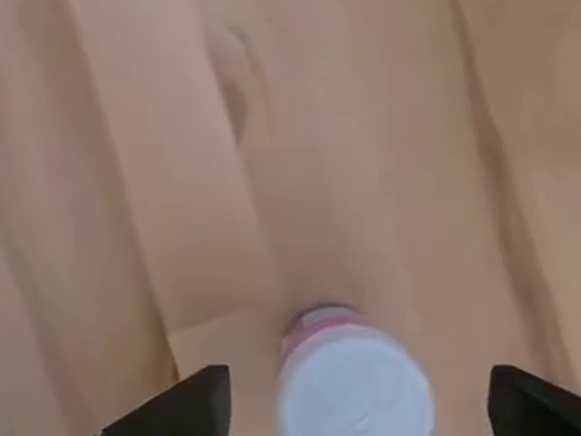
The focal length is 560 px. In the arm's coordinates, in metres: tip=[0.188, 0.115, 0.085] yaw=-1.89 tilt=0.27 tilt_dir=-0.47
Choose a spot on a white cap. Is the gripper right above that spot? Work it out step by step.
White cap: pixel (357, 412)
Going straight down, the gripper lands at: (352, 358)
Gap right in the image ≈ 0.002 m
Gap up in the image ≈ -0.014 m
Image right, in the arm's axes = (cos(yaw), sin(yaw)) = (cos(-1.89), sin(-1.89)) = (-0.314, -0.949)
Image up, in the arm's axes = (-sin(yaw), cos(yaw)) = (0.949, -0.314)
Move = gap right × image right + gap up × image up = 0.002 × (-0.314, -0.949) + (-0.014) × (0.949, -0.314) = (-0.014, 0.002) m
Goal = tip + move = (0.188, 0.115) + (-0.014, 0.002) = (0.174, 0.117) m
Distance to move = √((-0.014)² + 0.002²) = 0.014 m
Lined up (within 0.02 m)? 0.014 < 0.02, so yes
